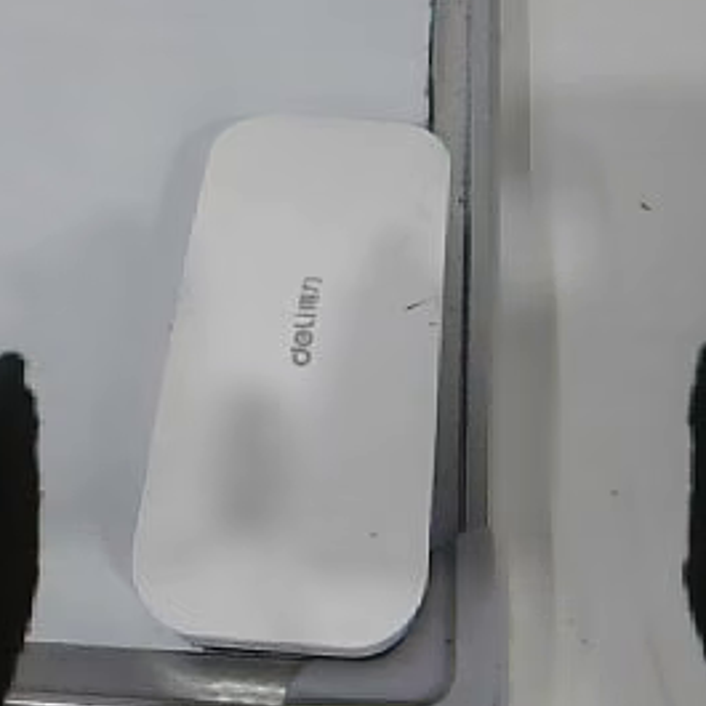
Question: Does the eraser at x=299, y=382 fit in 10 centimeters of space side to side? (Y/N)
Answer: Y

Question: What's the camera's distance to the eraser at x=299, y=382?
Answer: ~29.3 centimeters

